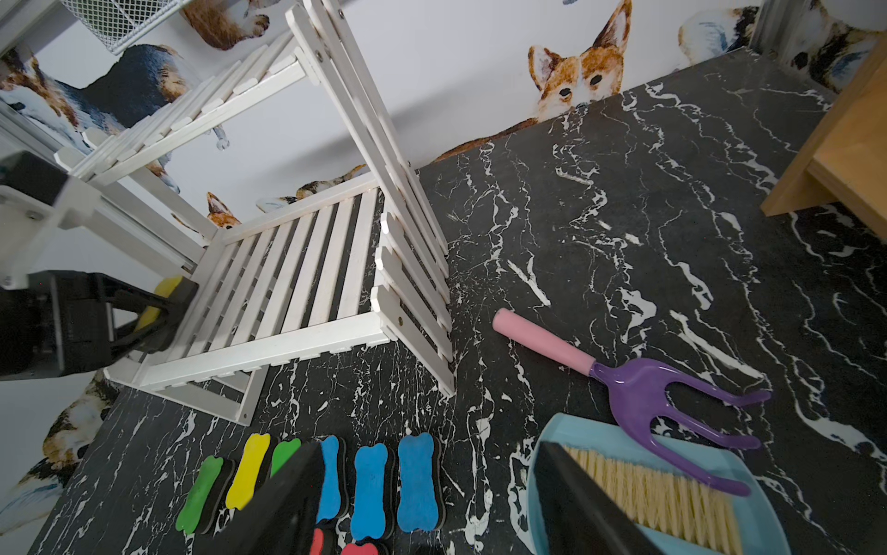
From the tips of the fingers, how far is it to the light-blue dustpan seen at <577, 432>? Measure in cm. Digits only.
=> 22.2
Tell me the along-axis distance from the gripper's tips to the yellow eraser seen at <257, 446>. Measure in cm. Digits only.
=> 18.7
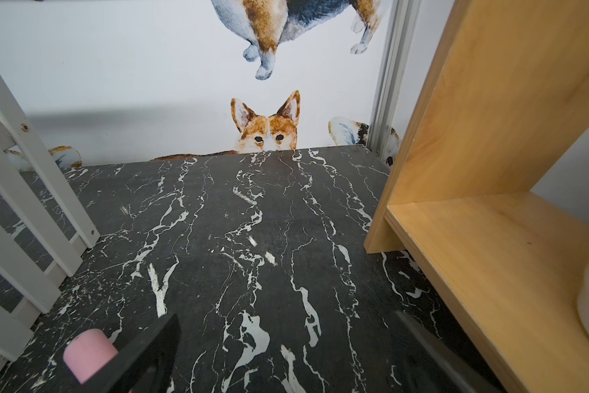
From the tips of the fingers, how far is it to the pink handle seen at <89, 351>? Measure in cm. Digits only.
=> 17.6
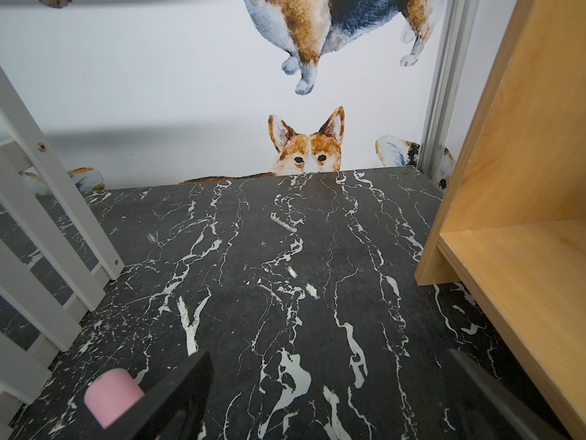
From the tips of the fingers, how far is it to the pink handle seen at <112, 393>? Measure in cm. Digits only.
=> 17.6
